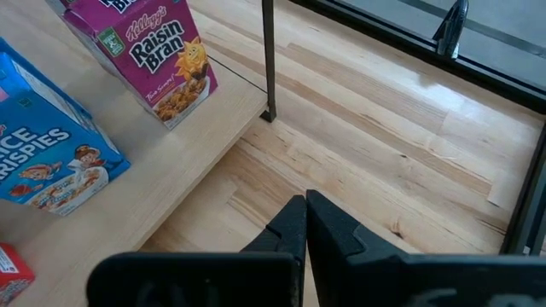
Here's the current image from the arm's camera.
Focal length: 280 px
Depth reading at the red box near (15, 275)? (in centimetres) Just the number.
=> 21.6
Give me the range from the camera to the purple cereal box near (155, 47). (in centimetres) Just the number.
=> 21.7
